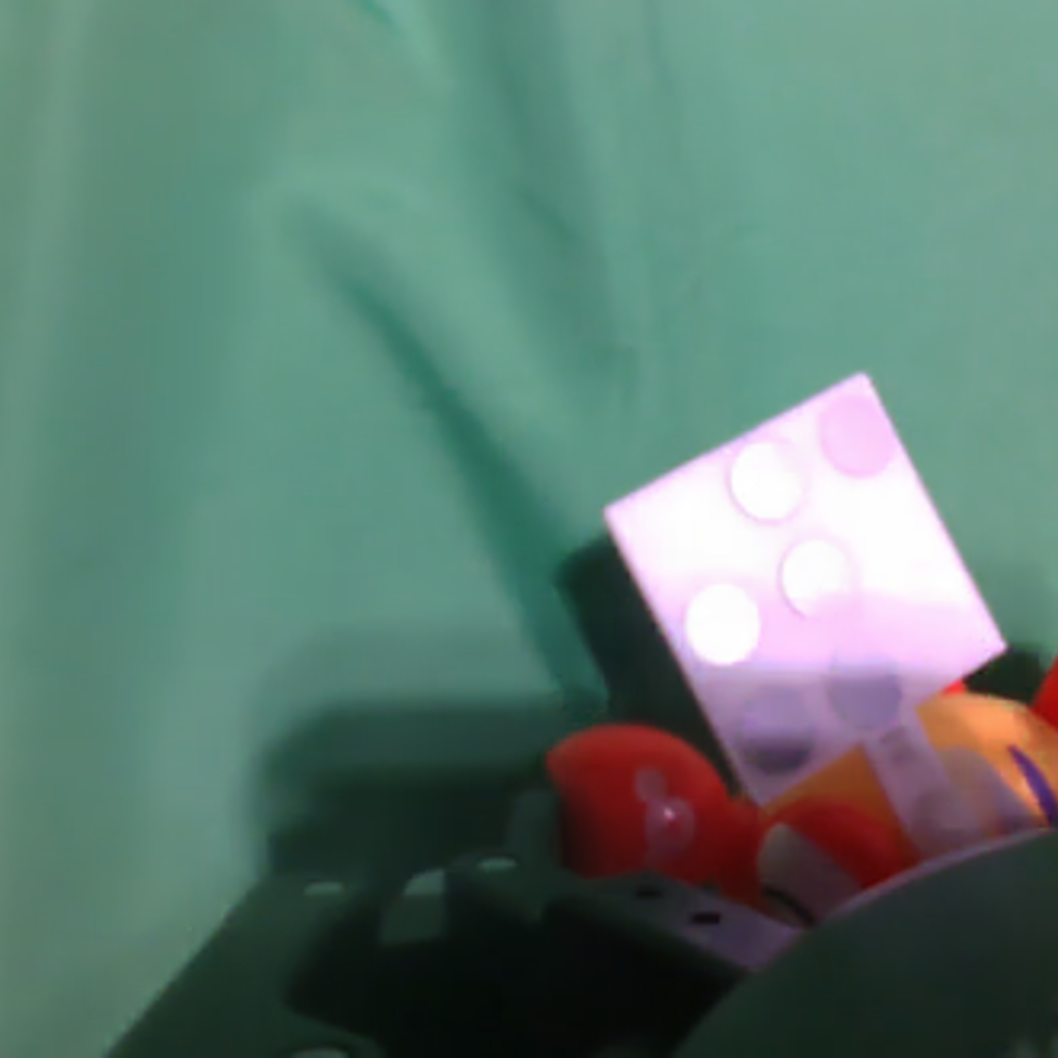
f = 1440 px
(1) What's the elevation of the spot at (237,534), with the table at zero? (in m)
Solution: 0.000m
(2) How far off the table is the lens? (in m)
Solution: 0.242m
